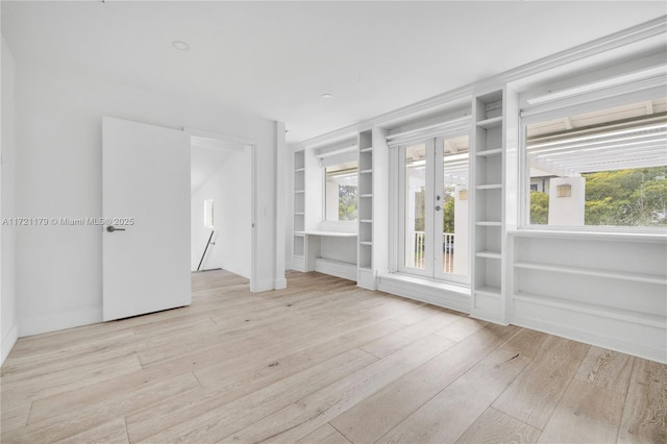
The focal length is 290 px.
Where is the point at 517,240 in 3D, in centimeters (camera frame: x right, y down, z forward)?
(195, 19, 312)

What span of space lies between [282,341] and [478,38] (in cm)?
294

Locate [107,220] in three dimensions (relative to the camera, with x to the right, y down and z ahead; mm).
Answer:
(-2275, -16, 2973)

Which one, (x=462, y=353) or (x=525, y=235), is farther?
(x=525, y=235)

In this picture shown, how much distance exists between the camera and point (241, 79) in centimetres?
299

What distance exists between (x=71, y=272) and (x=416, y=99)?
411 cm

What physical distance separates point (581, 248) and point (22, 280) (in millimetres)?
5136

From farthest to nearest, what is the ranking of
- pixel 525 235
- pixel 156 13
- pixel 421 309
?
pixel 421 309 > pixel 525 235 > pixel 156 13

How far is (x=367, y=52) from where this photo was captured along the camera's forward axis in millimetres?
2506

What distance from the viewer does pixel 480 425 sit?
155 cm

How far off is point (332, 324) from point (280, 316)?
62 cm

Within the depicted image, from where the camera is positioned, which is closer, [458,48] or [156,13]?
[156,13]

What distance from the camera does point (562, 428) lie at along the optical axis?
154 cm

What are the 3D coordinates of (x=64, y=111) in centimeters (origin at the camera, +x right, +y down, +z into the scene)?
(-260, -107, 284)

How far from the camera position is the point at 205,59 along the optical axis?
103 inches

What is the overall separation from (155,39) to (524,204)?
3.78 metres

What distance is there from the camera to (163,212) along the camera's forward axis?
10.8ft

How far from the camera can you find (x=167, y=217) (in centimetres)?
333

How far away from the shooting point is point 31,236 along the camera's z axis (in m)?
2.70

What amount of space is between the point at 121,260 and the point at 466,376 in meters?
3.33

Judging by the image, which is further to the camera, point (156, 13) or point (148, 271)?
point (148, 271)

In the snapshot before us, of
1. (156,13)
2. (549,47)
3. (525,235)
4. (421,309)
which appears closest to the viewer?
(156,13)

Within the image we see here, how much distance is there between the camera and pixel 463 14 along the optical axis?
2027 mm
